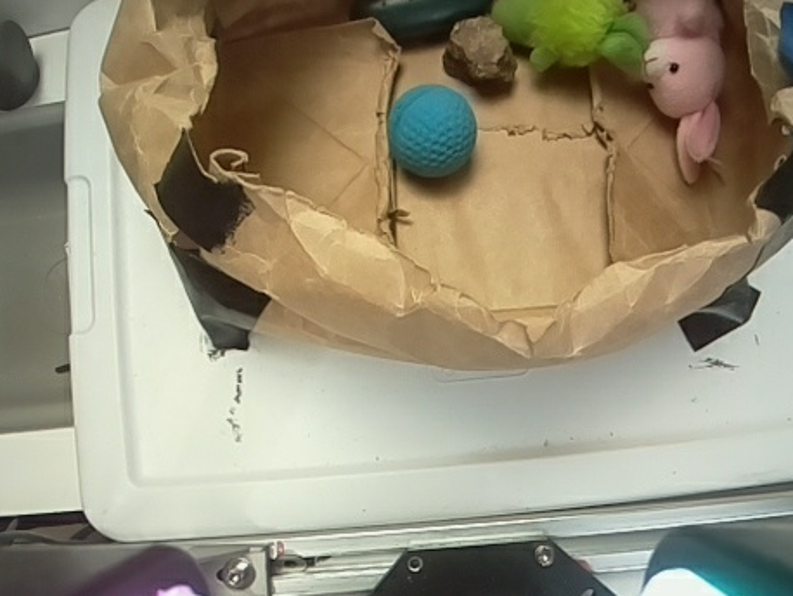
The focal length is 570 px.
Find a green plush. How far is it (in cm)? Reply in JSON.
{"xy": [573, 19], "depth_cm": 24.3}
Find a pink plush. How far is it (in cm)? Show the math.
Position in the image: (683, 71)
Edges: (645, 75), (723, 52)
Size in the image = √((723 − 645)² + (75 − 52)²) = 81 px
Real size ≈ 3.7 cm
Distance from the camera = focal length × real size ÷ size in the image = 570 × 3.7 ÷ 81 = 26.0 cm
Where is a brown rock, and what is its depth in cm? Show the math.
Position in the image: (478, 58)
Edges: (448, 40), (514, 62)
Size in the image = √((514 − 448)² + (62 − 40)²) = 70 px
Real size ≈ 3.3 cm
Distance from the camera = focal length × real size ÷ size in the image = 570 × 3.3 ÷ 70 = 26.9 cm
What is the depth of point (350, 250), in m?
0.164
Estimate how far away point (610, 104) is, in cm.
27.9
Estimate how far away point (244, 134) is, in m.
0.287
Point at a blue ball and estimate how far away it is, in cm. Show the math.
Position in the image: (431, 123)
Edges: (433, 85), (433, 177)
Size in the image = 177 − 85 = 92 px
Real size ≈ 4.0 cm
Distance from the camera = focal length × real size ÷ size in the image = 570 × 4.0 ÷ 92 = 24.8 cm
